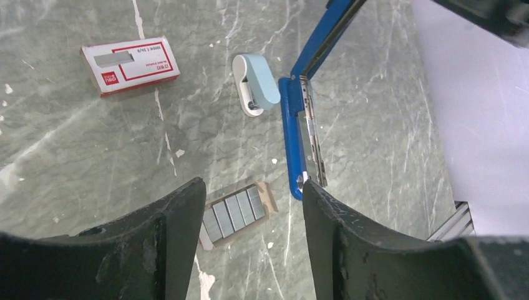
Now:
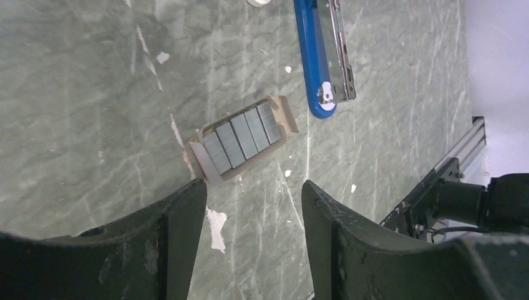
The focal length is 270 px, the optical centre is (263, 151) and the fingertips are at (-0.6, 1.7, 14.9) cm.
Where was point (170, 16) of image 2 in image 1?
[188, 125]
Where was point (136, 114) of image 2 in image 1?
[156, 192]
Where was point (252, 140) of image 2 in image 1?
[241, 216]
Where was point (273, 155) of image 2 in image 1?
[258, 229]
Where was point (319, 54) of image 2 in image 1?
[300, 149]
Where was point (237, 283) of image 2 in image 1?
out of view
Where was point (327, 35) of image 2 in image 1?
[305, 135]
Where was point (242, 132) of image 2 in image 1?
[233, 209]
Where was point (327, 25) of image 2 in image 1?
[306, 128]
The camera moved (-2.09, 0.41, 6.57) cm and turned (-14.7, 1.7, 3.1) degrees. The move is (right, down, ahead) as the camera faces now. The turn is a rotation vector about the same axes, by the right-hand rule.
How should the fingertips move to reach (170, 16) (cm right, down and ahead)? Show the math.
Same point in image 1: (188, 125)
Lens distortion: small
Without the rotation = (188, 125) rotated by (14.7, -1.7, -3.1) degrees = (171, 56)
Parallax in y = 56 - 16 = 40 px
Pixels from centre = 56 - 151 = -95 px
Depth = (focal length · move down - pixels from centre · move ahead) / parallax = (270 · 0.41 - (-95) · 6.57) / 40 = (110.7 - (-624.15)) / 40 = 734.85 / 40 = 18.4 cm
Right of the camera = (x - centre x) · depth / focal length = (170 - 263) · 18.4 / 270 = -6.3 cm
Down from the camera = (y - centre y) · depth / focal length = (16 - 151) · 18.4 / 270 = -9.2 cm
From the fingertips = (right, down, depth) - fingertips = (-6.3, -9.2, 18.4) - (-0.6, 1.7, 14.9) = (-5.7, -10.9, 3.5) cm
Is that point where the fingertips would close? no
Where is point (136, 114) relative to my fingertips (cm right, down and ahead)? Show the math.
Same point in image 1: (156, 192)
Lens distortion: small, but there's too little parallax to triangulate reliably
Depth by eye ≈ 17.1 cm
Right of the camera = (x - centre x) · depth / focal length = (136 - 263) · 17.1 / 270 = -8.0 cm
Down from the camera = (y - centre y) · depth / focal length = (114 - 151) · 17.1 / 270 = -2.3 cm
From the fingertips = (right, down, depth) - fingertips = (-8.0, -2.3, 17.1) - (-0.6, 1.7, 14.9) = (-7.4, -4.0, 2.2) cm
Is that point where the fingertips would close? no
